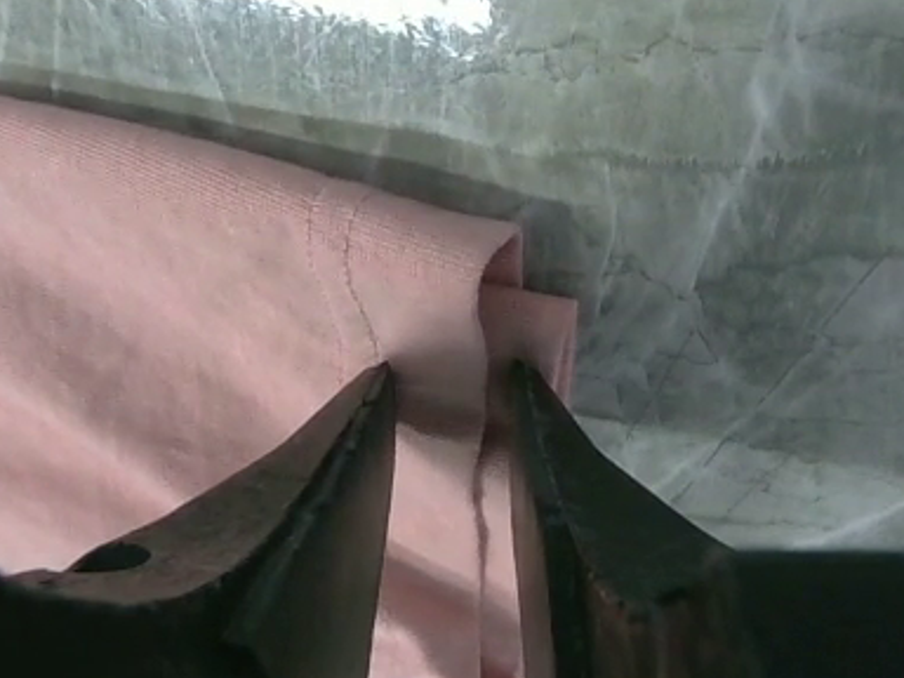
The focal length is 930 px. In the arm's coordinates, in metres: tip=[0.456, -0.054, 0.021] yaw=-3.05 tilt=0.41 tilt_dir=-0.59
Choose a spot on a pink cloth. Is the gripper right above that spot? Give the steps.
Pink cloth: at (5, 326)
Where the gripper would land: (448, 390)
Error right in the picture ≈ -0.089 m
Error up in the picture ≈ -0.008 m, after correcting for the viewing angle (in raw pixels, the point is above the landing spot)
Picture right, in the arm's axes = (cos(yaw), sin(yaw)) = (cos(-3.05), sin(-3.05)) = (-0.996, -0.091)
Picture up, in the arm's axes = (-sin(yaw), cos(yaw)) = (0.091, -0.996)
Move = error right × picture right + error up × picture up = -0.089 × (-0.996, -0.091) + (-0.008) × (0.091, -0.996) = (0.088, 0.016) m
Target = tip + move = (0.456, -0.054) + (0.088, 0.016) = (0.544, -0.038) m
Length of the move = √(0.088² + 0.016²) = 0.089 m
Lined up (within 0.02 m)? 0.089 ≥ 0.02, so no
